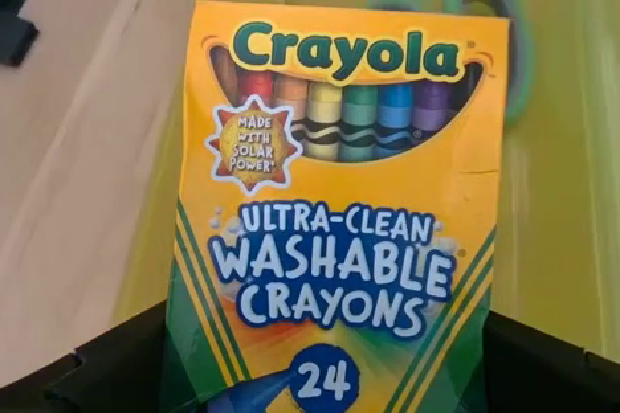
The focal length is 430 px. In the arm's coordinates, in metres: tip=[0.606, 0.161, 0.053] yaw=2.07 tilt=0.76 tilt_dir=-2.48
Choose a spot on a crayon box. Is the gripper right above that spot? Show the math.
Crayon box: pixel (337, 227)
Where the gripper would land: (321, 313)
Error right in the picture: about 0.005 m
Error up in the picture: about 0.013 m
Picture right, in the arm's axes = (cos(yaw), sin(yaw)) = (cos(2.07), sin(2.07)) = (-0.479, 0.878)
Picture up, in the arm's axes = (-sin(yaw), cos(yaw)) = (-0.878, -0.479)
Move = error right * picture right + error up * picture up = 0.005 * (-0.479, 0.878) + 0.013 * (-0.878, -0.479) = (-0.014, -0.002) m
Target = tip + move = (0.606, 0.161) + (-0.014, -0.002) = (0.592, 0.159) m
Length of the move = sqrt((-0.014)^2 + (-0.002)^2) = 0.014 m
Lined up (within 0.02 m)? 0.014 < 0.02, so yes
